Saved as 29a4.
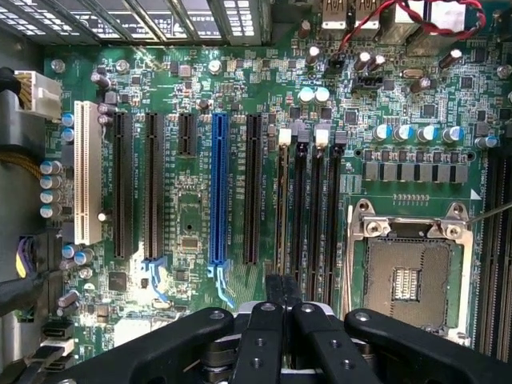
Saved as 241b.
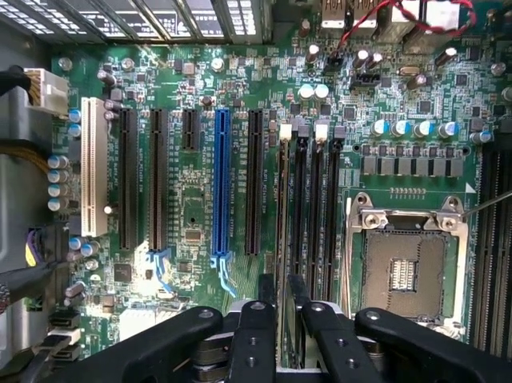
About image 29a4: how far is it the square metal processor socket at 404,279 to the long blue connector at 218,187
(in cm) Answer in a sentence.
In the real scene, the square metal processor socket at 404,279 and the long blue connector at 218,187 are separated by 12.6 centimetres, point to point.
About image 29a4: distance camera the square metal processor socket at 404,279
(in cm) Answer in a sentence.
The square metal processor socket at 404,279 lies at roughly 19.1 centimetres from the camera.
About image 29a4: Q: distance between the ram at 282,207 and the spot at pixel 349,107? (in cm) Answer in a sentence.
The direct distance between the ram at 282,207 and the spot at pixel 349,107 works out to 7.2 centimetres.
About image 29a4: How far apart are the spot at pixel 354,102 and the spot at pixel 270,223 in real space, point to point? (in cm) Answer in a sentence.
Taking depth into account, the spot at pixel 354,102 and the spot at pixel 270,223 are 8.8 centimetres apart.
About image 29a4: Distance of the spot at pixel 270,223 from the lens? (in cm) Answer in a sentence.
The spot at pixel 270,223 is at a depth of 19.4 centimetres.
